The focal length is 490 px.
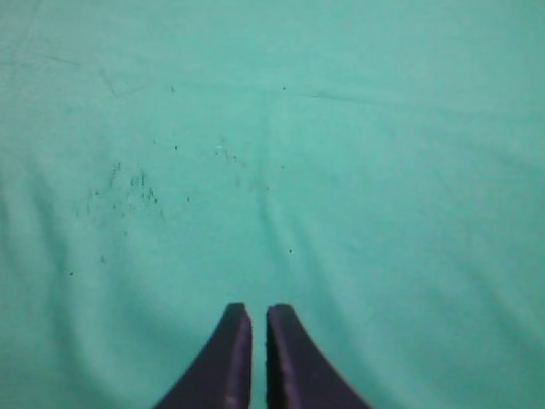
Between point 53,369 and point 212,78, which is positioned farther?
point 212,78

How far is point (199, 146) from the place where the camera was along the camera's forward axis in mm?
358

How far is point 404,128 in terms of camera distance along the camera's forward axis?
0.360 metres

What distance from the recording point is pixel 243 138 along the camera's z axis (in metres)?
0.360

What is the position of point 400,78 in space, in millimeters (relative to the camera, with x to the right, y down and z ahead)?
(98, -96, 380)

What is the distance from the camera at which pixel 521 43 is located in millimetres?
390

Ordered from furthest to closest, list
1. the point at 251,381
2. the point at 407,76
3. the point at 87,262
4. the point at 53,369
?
the point at 407,76, the point at 87,262, the point at 53,369, the point at 251,381

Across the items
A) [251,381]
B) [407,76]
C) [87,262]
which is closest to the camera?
[251,381]

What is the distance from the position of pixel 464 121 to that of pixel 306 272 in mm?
163

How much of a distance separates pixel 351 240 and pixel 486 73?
0.571ft

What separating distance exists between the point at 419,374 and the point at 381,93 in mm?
200

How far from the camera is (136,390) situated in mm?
280

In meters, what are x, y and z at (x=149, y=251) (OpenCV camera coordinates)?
(-0.081, 0.031, 0.322)

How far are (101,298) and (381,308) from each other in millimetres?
173

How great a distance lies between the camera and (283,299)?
0.306 m

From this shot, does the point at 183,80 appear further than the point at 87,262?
Yes

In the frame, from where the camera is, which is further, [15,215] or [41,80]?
[41,80]

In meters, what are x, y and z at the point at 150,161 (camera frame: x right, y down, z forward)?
(-0.088, -0.031, 0.352)

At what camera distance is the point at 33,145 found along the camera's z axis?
0.357m

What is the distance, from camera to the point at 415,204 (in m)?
0.334

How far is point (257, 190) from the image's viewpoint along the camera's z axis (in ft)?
1.118

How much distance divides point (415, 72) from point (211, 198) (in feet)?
0.608

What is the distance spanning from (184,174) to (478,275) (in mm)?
203
